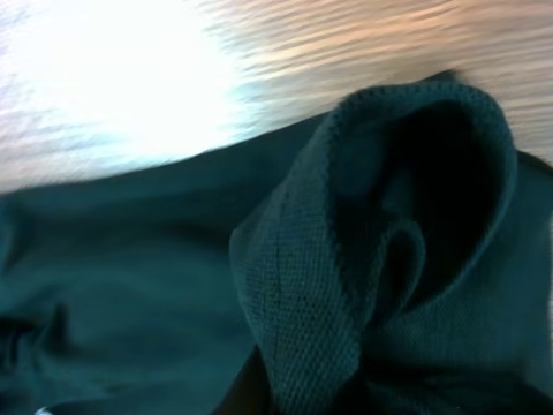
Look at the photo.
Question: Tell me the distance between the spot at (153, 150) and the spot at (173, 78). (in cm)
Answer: 3.7 cm.

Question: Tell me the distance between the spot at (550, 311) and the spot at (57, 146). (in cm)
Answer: 25.6 cm.

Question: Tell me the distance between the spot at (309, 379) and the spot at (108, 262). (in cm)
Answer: 16.3 cm.

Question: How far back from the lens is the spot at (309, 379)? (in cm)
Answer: 6.6 cm.

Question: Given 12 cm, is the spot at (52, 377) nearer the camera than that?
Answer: Nope.

